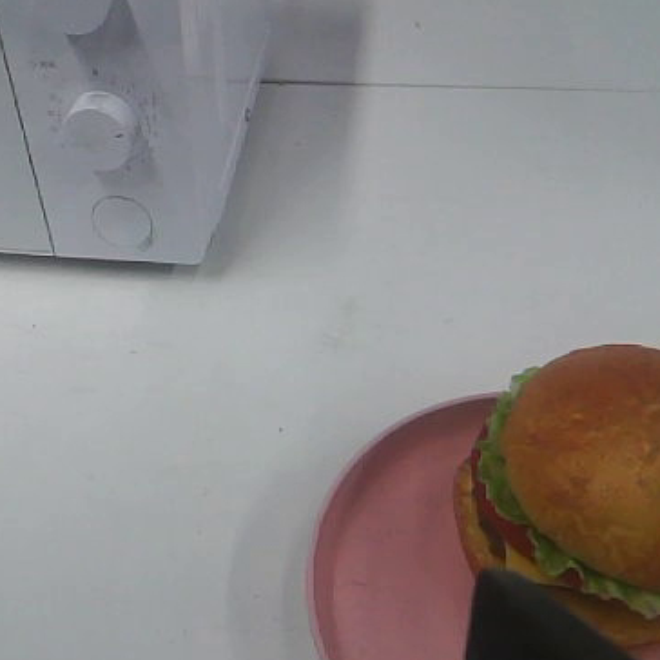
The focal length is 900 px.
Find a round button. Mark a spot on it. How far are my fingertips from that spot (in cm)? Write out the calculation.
Where the fingertips would meet: at (222, 628), depth ~ 12.0 cm
Round button: at (122, 222), depth ~ 52.0 cm
Ahead = object depth - fingertip depth = 52.0 - 12.0 = 40.0 cm
Right of the fingertips ~ -5.7 cm
Down from the fingertips ~ -12.9 cm
Straight-line distance = sqrt(ahead**2 + right**2 + down**2) = sqrt(40.0**2 + (-5.7)**2 + (-12.9)**2) = 42.4 cm
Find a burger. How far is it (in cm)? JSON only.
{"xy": [622, 475], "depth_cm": 31.7}
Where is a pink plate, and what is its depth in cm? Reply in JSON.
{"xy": [388, 570], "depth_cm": 40.2}
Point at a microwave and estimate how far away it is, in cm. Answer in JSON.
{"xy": [13, 122], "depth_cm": 48.4}
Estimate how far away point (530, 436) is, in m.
0.344
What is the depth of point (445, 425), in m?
0.433
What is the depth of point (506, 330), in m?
0.503
